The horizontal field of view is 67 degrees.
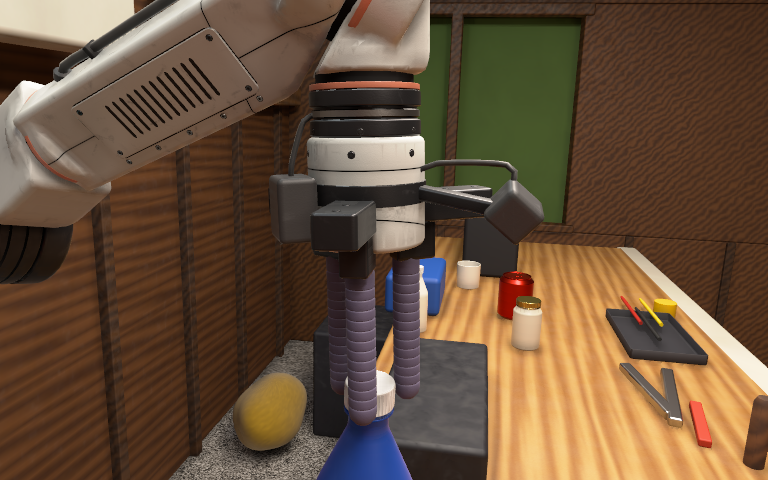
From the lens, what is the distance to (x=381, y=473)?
363mm

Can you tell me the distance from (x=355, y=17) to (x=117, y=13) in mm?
1602

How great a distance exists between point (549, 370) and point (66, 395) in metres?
1.477

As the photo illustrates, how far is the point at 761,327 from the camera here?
3.712 m

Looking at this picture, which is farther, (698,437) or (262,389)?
(262,389)

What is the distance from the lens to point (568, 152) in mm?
3851

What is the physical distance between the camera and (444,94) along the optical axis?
3908 millimetres

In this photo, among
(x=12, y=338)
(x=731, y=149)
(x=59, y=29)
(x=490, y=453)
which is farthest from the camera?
(x=731, y=149)

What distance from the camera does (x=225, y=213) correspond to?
290.8 centimetres

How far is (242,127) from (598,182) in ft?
7.240

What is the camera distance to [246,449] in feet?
9.081

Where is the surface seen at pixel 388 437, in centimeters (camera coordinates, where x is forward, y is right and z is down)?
(37.2, 0.3, 12.6)

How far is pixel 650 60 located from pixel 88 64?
371.8 centimetres

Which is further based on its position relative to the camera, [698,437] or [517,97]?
[517,97]

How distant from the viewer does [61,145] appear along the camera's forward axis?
40.8 centimetres

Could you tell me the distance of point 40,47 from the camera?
4.942 feet

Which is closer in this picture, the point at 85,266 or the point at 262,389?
the point at 85,266

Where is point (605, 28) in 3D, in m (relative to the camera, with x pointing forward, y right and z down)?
(3.505, 1.330, -1.270)

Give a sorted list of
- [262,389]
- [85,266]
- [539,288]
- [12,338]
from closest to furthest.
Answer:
1. [12,338]
2. [85,266]
3. [539,288]
4. [262,389]

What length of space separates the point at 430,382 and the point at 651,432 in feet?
1.562

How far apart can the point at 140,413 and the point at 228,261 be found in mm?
922

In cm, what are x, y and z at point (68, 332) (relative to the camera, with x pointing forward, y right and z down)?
(183.3, -99.1, 29.0)

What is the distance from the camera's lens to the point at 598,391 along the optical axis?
1409 millimetres
